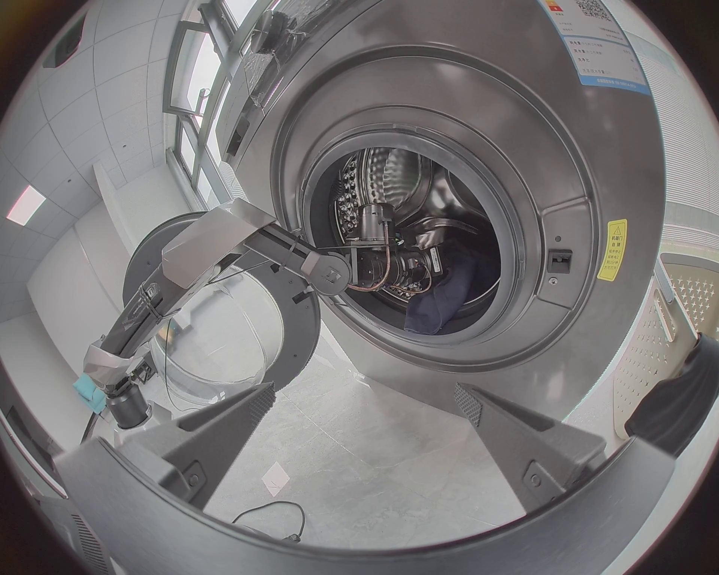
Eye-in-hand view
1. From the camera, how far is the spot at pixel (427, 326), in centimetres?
32
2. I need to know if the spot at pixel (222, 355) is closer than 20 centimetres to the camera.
No.
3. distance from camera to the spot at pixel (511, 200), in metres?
0.13
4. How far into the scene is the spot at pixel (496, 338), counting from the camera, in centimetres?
22
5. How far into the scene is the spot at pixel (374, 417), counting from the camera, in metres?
0.52
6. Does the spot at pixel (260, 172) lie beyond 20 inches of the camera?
No.
